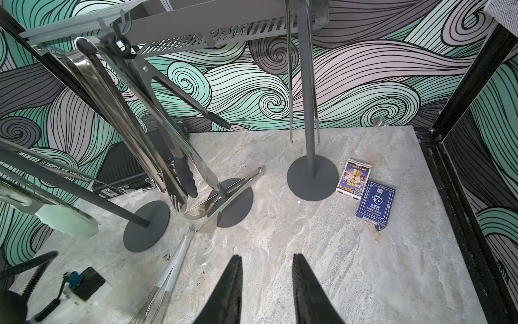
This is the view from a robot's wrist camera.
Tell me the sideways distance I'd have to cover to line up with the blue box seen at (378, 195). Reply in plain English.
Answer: Approximately 26.9cm right.
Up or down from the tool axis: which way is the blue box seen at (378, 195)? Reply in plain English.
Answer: It's down in the gripper's frame.
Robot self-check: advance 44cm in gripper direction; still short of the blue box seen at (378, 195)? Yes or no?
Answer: No.
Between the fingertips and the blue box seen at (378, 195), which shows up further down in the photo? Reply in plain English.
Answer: The fingertips are further down in the photo.
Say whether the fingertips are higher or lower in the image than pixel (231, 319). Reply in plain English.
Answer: In the image, the fingertips appear higher than pixel (231, 319).
